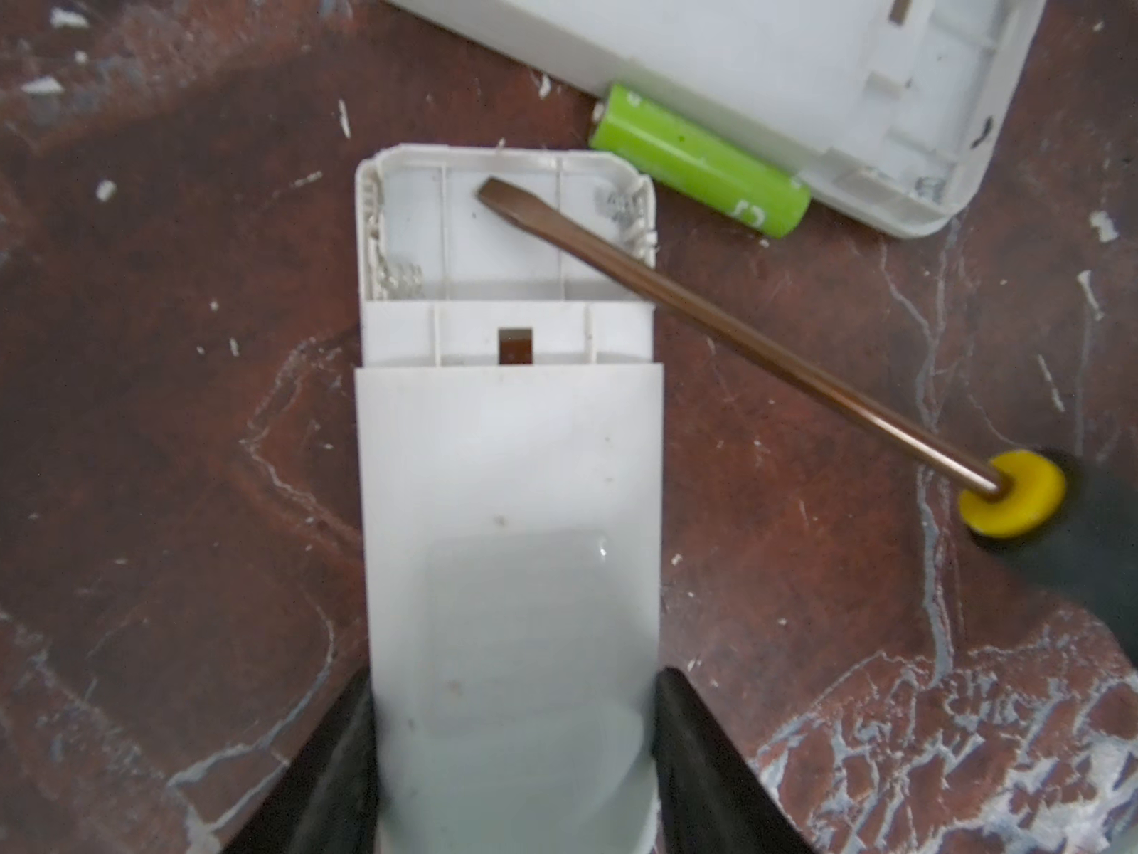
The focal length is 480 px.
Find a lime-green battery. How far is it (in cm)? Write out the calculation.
Location: (666, 146)
Edges: (597, 111), (802, 217)
Apparent span = sqrt((802 - 597)^2 + (217 - 111)^2) = 231 px
True span ≈ 4.3 cm
Depth = focal length * true span / apparent span = 480 * 4.3 / 231 = 8.9 cm
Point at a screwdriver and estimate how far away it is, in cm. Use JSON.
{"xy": [1069, 526], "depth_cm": 7.0}
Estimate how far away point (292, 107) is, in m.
0.09
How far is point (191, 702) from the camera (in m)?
0.09
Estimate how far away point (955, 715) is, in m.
0.12
